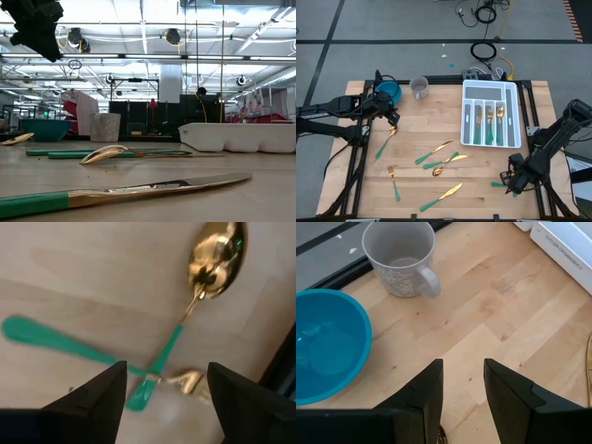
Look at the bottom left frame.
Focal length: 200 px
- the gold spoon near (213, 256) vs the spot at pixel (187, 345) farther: the spot at pixel (187, 345)
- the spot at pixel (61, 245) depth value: 12.7 centimeters
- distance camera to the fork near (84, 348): 15.8 centimeters
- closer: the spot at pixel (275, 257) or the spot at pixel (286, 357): the spot at pixel (275, 257)
